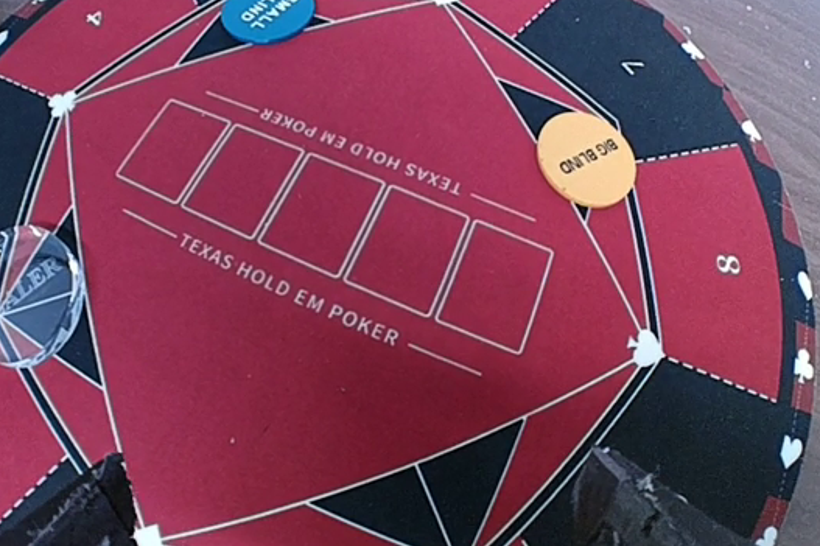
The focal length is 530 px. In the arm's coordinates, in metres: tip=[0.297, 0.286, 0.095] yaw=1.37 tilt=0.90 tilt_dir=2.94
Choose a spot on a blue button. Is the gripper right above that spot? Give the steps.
Blue button: at (269, 10)
Where the gripper would land: (361, 484)
Offset right in the picture ≈ -0.042 m
Offset up in the picture ≈ 0.218 m
Picture right, in the arm's axes = (cos(yaw), sin(yaw)) = (cos(1.37), sin(1.37)) = (0.199, 0.980)
Picture up, in the arm's axes = (-sin(yaw), cos(yaw)) = (-0.980, 0.199)
Move = offset right × picture right + offset up × picture up = -0.042 × (0.199, 0.980) + 0.218 × (-0.980, 0.199) = (-0.222, 0.002) m
New position = tip + move = (0.297, 0.286) + (-0.222, 0.002) = (0.075, 0.288) m
Distance to move = √((-0.222)² + 0.002²) = 0.222 m
Lined up (within 0.02 m)? 0.222 ≥ 0.02, so no
